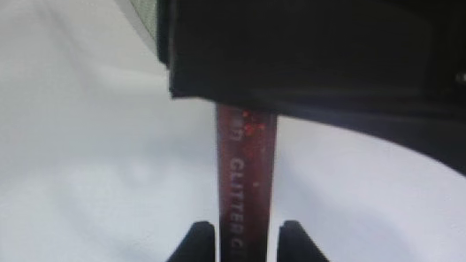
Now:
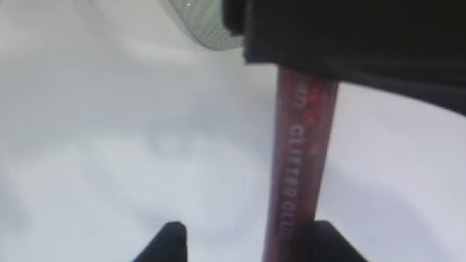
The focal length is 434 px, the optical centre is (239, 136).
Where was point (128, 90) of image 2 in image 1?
[104, 117]
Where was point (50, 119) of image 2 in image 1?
[24, 148]
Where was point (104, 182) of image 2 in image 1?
[79, 210]
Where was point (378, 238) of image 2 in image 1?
[360, 258]
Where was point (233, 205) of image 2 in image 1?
hidden
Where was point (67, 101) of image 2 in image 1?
[41, 129]
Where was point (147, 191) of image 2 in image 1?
[123, 218]
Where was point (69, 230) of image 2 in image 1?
[42, 261]
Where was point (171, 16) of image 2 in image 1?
[148, 43]
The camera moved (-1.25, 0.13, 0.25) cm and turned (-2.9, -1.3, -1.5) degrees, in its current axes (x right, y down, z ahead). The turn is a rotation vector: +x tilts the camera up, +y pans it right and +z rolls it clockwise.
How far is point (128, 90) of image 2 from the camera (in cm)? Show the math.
Match in image 1: (104, 117)
Lens distortion: small
Without the rotation = (104, 117) rotated by (2.9, 1.3, 1.5) degrees = (115, 92)
Parallax in x = 115 - 128 = -13 px
Pixels from centre = 115 - 239 = -124 px
Depth = (focal length * move right - pixels from centre * move ahead) / parallax = (434 * (-1.25) - (-124) * 0.25) / (-13) = (-542.5 - (-31)) / (-13) = -511.5 / (-13) = 39.3 cm
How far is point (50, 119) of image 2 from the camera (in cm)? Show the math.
Match in image 1: (24, 148)
Lens distortion: small
Without the rotation = (24, 148) rotated by (2.9, 1.3, 1.5) degrees = (36, 121)
Parallax in x = 36 - 50 = -14 px
Pixels from centre = 36 - 239 = -203 px
Depth = (focal length * move right - pixels from centre * move ahead) / parallax = (434 * (-1.25) - (-203) * 0.25) / (-14) = (-542.5 - (-50.75)) / (-14) = -491.75 / (-14) = 35.1 cm
